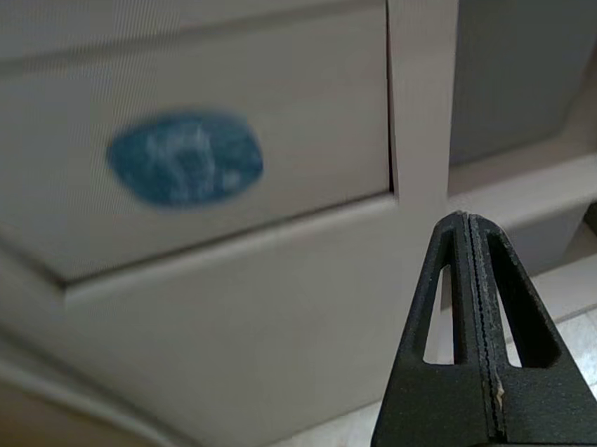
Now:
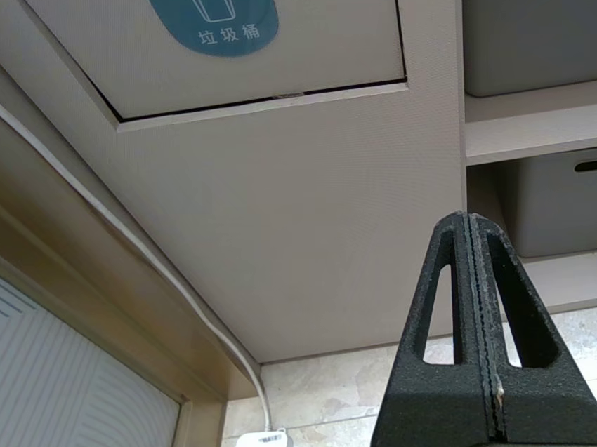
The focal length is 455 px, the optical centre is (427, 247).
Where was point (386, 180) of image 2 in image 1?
[368, 279]
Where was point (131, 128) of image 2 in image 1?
[82, 291]
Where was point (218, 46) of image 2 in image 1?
[190, 199]
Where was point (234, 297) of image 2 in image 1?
[198, 410]
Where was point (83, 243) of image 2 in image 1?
[22, 423]
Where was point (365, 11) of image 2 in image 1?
[357, 144]
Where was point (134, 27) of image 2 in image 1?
[90, 199]
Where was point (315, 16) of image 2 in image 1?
[304, 156]
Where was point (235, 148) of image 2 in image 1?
[209, 286]
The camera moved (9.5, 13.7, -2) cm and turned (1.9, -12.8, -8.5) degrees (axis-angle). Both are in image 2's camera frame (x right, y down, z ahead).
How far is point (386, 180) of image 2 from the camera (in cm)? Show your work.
In image 1: (368, 279)
Lens distortion: small
With the camera's turn undone = (368, 279) rotated by (-1.9, 12.8, 8.5) degrees = (465, 292)
Parallax in y = 292 − 180 = 112 px
Pixels from centre = 292 − 247 = 45 px
Depth = (focal length × move down − pixels from centre × move ahead) ÷ parallax = (455 × 13.7 − 45 × (-2)) ÷ 112 = (6233.5 − (-90)) ÷ 112 = 6323.5 ÷ 112 = 56.5 cm
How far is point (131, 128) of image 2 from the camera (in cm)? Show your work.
In image 1: (82, 291)
Lens distortion: small
With the camera's turn undone = (82, 291) rotated by (-1.9, 12.8, 8.5) degrees = (217, 262)
Parallax in y = 262 − 128 = 134 px
Pixels from centre = 262 − 247 = 15 px
Depth = (focal length × move down − pixels from centre × move ahead) ÷ parallax = (455 × 13.7 − 15 × (-2)) ÷ 134 = (6233.5 − (-30)) ÷ 134 = 6263.5 ÷ 134 = 46.7 cm
